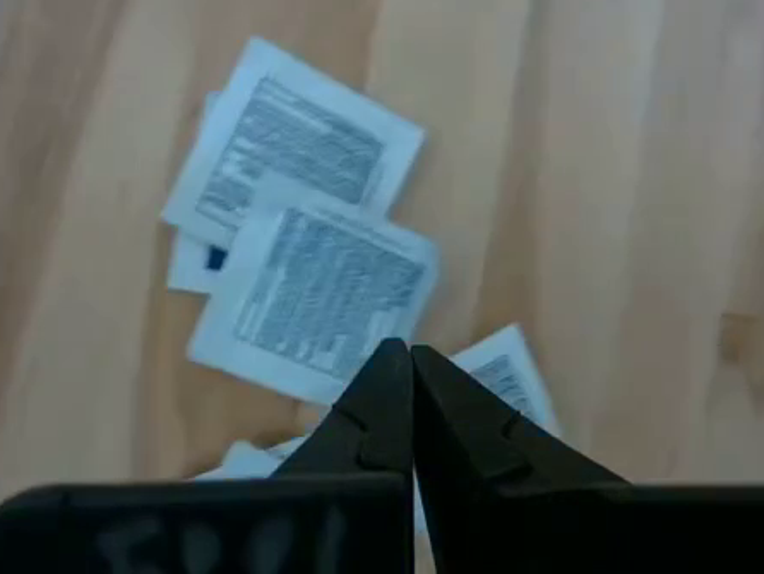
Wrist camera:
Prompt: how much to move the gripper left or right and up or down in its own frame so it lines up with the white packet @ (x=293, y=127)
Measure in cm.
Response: Go 2.8 centimetres left and 4.1 centimetres up.

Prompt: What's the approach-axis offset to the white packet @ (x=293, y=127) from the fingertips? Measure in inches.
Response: 1.7 inches from the fingertips.

